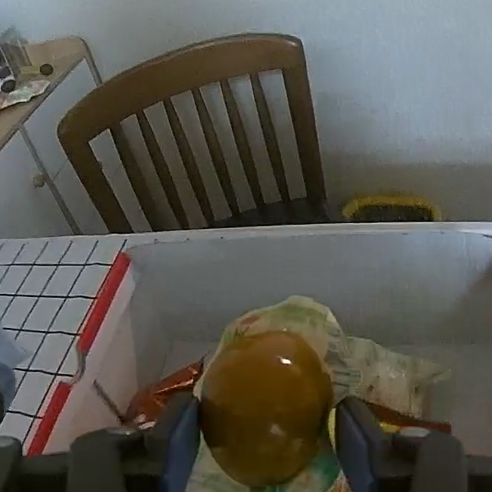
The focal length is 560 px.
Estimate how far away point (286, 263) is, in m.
0.397
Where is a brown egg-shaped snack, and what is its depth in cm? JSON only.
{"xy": [266, 390], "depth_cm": 12.9}
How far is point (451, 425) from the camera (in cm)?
37.1
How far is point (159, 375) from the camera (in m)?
0.458
